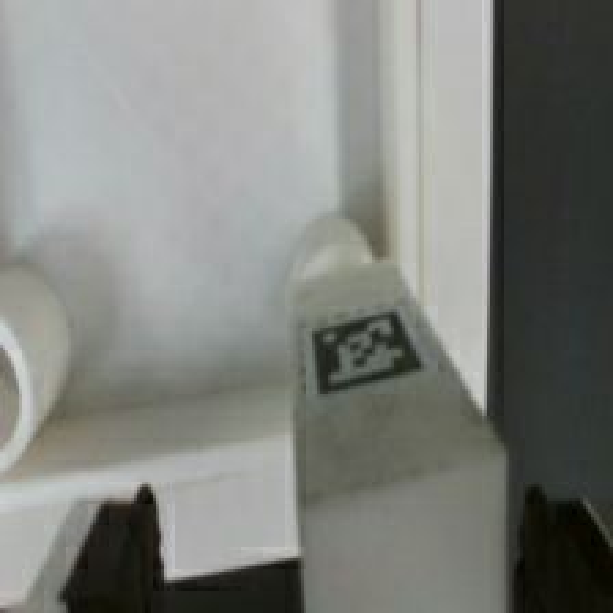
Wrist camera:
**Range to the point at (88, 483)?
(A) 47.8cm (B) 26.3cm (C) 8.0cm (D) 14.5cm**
D

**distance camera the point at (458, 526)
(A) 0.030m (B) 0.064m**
B

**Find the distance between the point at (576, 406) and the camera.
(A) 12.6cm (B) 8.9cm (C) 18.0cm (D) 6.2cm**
C

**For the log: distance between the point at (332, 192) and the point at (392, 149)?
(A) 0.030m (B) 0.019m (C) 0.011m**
A

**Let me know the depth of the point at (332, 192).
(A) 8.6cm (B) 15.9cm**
B

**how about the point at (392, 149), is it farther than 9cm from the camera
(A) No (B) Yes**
B

